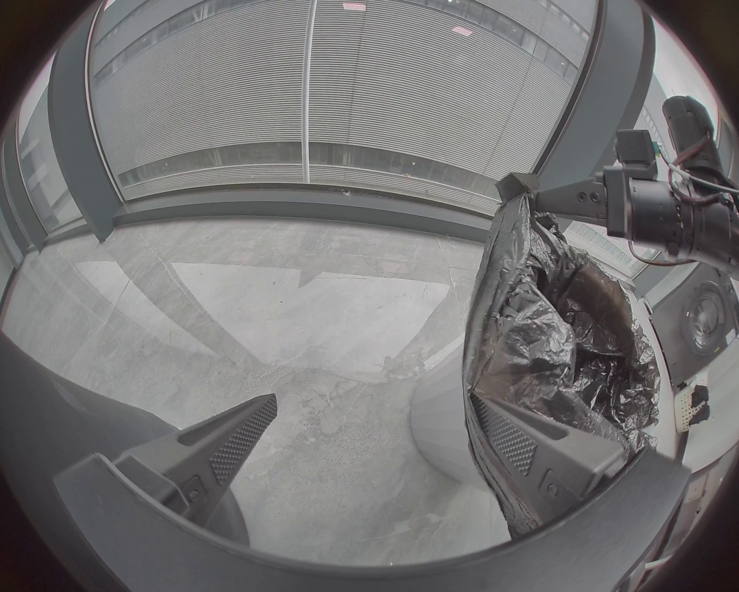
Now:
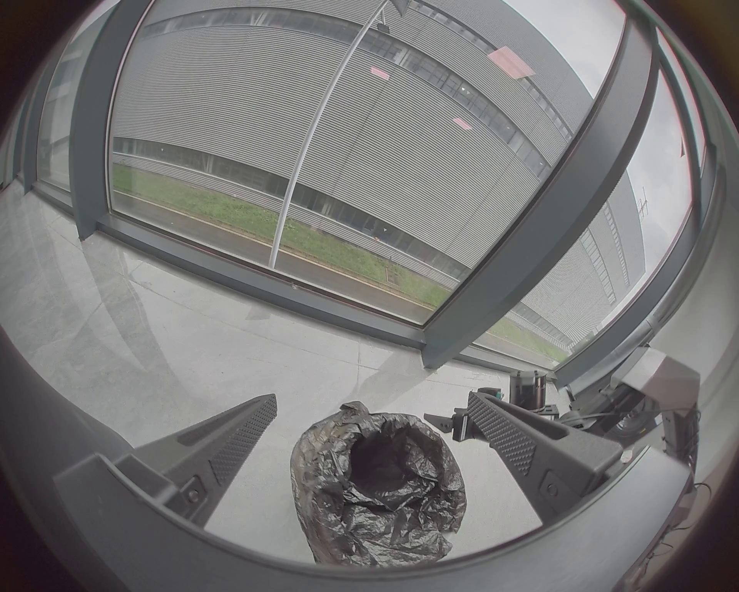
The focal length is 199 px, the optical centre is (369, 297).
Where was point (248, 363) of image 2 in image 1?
[312, 284]
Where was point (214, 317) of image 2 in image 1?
[259, 246]
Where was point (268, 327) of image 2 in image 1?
[327, 241]
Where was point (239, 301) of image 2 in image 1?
[285, 225]
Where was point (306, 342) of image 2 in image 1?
[378, 249]
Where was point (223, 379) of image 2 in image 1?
[284, 308]
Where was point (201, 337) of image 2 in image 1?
[247, 270]
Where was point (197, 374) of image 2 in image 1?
[249, 312]
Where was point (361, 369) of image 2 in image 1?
[451, 271]
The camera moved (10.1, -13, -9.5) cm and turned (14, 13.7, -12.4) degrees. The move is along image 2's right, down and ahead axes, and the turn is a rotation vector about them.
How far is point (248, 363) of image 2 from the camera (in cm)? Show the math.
Match in image 1: (312, 284)
Lens distortion: too large to triangulate
Estimated depth ≈ 42.1 cm
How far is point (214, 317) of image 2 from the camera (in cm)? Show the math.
Match in image 1: (259, 246)
Lens distortion: too large to triangulate
Estimated depth ≈ 44.5 cm
